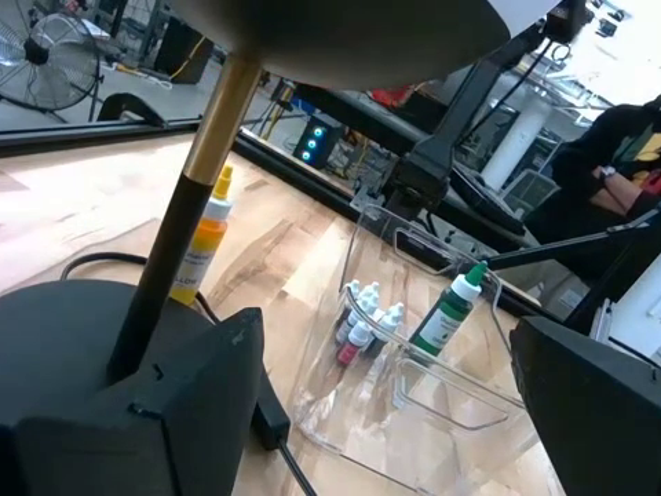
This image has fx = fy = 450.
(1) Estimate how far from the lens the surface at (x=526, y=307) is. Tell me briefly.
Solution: The surface at (x=526, y=307) lies at roughly 74.1 centimeters from the camera.
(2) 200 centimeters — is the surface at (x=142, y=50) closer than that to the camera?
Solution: No.
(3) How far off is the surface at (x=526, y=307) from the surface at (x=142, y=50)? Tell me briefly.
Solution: The surface at (x=526, y=307) lies at a distance from the surface at (x=142, y=50) of about 313.9 centimeters.
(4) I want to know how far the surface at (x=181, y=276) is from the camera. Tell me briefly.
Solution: The z-distance from the camera to the surface at (x=181, y=276) is 35.4 centimeters.
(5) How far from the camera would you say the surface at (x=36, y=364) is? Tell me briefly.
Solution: The surface at (x=36, y=364) appears at a camera distance of 22.8 centimeters.
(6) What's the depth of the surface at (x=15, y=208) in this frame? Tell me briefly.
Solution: In this image, the depth of the surface at (x=15, y=208) is roughly 38.0 centimeters.
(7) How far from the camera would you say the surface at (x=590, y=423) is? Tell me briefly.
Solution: The surface at (x=590, y=423) has a depth from the camera of 7.6 centimeters.
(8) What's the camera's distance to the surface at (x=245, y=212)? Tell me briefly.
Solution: The z-distance from the camera to the surface at (x=245, y=212) is 59.9 centimeters.
